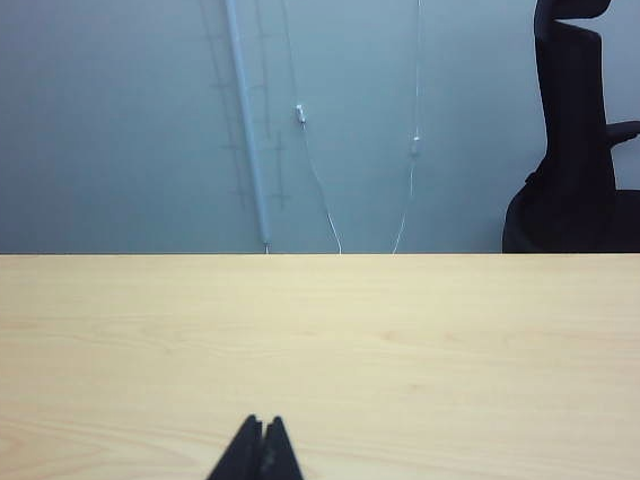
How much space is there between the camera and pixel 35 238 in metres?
2.330

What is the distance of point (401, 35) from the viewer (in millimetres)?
1769

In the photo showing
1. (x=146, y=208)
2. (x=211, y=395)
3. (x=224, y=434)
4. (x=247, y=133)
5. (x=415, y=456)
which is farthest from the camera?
(x=146, y=208)

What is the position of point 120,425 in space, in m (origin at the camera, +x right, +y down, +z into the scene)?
(-0.199, 0.184, 0.511)

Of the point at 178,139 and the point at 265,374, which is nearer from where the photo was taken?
the point at 265,374

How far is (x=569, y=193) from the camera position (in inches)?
49.04

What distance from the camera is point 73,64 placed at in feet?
6.361

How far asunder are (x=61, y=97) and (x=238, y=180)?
74.8cm

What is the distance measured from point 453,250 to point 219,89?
1123mm

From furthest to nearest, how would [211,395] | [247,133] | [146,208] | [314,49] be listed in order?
1. [146,208]
2. [247,133]
3. [314,49]
4. [211,395]

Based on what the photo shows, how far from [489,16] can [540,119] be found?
1.307 feet

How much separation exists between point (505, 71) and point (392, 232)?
28.57 inches

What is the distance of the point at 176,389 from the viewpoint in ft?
1.804

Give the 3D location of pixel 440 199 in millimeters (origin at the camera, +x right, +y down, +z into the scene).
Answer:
(473, -159, 2017)

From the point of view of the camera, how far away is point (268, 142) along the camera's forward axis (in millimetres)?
2017

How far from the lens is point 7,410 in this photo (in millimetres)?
541

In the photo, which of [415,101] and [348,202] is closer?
[415,101]

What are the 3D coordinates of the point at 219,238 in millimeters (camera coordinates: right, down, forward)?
(-439, -5, 2237)

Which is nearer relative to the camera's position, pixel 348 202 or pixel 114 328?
pixel 114 328

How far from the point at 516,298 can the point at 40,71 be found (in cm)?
199.1

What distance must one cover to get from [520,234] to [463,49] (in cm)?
75.4

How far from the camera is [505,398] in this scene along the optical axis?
504 millimetres

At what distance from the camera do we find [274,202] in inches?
84.00
